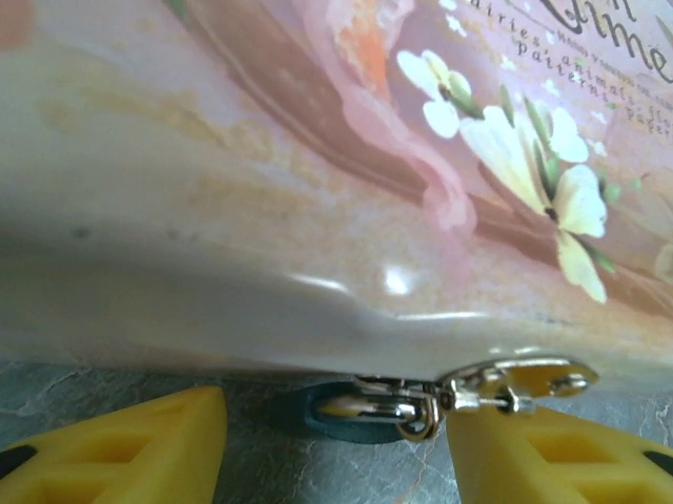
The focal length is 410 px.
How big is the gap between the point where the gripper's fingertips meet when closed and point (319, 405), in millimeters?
18

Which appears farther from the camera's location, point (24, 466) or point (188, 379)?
point (188, 379)

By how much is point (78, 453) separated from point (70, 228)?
5.0 centimetres

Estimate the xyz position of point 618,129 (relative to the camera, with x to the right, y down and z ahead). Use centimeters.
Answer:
(5.4, -2.3, 7.6)

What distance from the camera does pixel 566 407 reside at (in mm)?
168

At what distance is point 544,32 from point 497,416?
0.070 metres

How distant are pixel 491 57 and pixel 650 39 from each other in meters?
0.070

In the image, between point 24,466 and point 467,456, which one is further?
point 467,456

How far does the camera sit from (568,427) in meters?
0.070

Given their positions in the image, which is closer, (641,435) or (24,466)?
(24,466)

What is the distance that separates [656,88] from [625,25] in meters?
0.017

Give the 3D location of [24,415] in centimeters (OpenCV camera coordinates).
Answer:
(-6.5, 3.4, 8.7)

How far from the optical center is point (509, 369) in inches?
2.16

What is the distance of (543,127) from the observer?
0.210ft

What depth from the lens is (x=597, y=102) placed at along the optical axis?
3.00 inches

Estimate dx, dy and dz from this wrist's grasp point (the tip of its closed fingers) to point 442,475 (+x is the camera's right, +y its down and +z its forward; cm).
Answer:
(3.4, 3.6, 3.6)

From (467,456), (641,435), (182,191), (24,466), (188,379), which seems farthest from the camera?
(641,435)

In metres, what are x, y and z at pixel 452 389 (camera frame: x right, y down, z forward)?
(0.018, 0.020, 0.061)

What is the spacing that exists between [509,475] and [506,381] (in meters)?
0.018

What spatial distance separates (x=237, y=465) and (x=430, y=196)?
8.9cm

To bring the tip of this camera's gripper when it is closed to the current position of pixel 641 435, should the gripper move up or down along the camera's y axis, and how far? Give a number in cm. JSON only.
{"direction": "down", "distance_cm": 4.8}

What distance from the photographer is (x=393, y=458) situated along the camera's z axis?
124 mm

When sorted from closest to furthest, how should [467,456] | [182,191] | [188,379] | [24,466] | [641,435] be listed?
[182,191] → [24,466] → [467,456] → [188,379] → [641,435]

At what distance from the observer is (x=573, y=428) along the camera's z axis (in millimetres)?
70

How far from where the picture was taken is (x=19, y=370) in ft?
0.292

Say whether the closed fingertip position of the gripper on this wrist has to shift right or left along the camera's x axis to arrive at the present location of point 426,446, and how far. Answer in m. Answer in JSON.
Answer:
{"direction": "right", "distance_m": 0.029}

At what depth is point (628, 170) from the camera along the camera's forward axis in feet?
0.234
